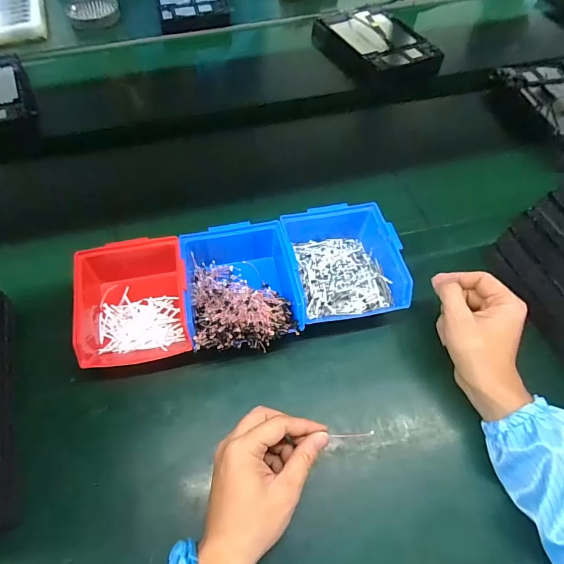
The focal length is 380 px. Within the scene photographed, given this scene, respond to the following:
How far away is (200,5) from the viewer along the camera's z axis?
0.841m

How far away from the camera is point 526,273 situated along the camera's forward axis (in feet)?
1.547

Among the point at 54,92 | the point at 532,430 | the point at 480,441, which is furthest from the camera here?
the point at 54,92

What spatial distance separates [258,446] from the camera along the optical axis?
30.1 centimetres

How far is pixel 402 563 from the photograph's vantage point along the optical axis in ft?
1.075

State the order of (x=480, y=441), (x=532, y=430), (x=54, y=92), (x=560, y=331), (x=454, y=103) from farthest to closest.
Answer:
1. (x=54, y=92)
2. (x=454, y=103)
3. (x=560, y=331)
4. (x=480, y=441)
5. (x=532, y=430)

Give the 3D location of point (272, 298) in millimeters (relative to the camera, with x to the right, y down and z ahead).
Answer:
(-13, 20, 421)

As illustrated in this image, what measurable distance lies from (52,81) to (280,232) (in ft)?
2.625

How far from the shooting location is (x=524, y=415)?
35.7 cm

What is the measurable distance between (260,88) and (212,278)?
94.8 cm

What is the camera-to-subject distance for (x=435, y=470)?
14.51 inches

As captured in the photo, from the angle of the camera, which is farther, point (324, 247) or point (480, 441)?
point (324, 247)

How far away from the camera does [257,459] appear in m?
0.296

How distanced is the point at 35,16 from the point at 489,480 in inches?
44.20

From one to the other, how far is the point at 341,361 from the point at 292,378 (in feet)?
0.201

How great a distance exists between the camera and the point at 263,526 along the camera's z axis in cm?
27.3

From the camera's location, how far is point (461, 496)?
0.357 m

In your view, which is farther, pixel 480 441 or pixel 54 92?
pixel 54 92

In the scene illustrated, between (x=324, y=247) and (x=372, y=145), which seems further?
(x=372, y=145)

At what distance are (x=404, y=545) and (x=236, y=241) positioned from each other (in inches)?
13.86

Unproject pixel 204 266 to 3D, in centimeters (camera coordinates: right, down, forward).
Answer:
(-10.1, -1.8, 47.1)

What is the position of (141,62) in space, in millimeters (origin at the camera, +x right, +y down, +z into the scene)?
(-373, -570, 989)

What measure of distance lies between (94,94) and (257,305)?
883 mm
